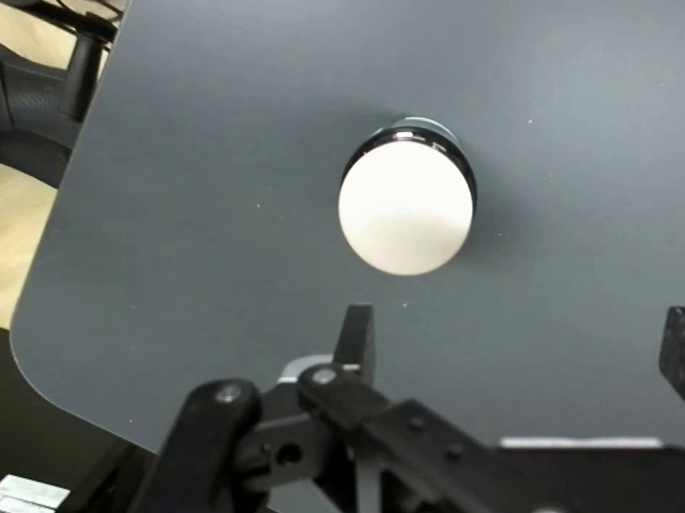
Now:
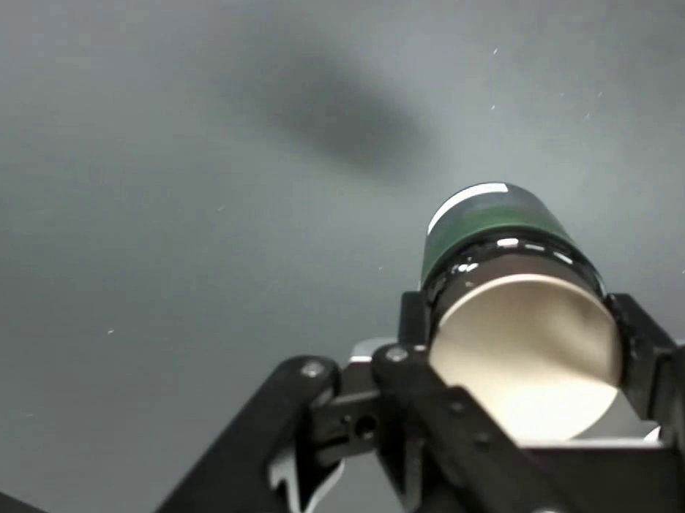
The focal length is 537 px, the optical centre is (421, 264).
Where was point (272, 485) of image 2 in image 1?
on the gripper
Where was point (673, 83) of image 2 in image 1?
out of view
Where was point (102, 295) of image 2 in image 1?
hidden
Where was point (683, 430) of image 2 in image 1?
on the gripper
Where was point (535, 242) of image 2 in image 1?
moved
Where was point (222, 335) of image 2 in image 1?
[539, 296]
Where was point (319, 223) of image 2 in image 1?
[660, 122]
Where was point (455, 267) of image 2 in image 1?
moved
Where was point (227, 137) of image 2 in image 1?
[542, 24]
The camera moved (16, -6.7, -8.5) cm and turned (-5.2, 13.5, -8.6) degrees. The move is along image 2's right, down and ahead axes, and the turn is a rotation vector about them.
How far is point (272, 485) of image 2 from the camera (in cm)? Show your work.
Same point in image 1: it moves with the camera, so can't triangulate
Depth: about 8.6 cm
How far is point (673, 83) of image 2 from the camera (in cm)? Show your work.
Same point in image 1: out of view, so can't triangulate
Depth: about 42.1 cm
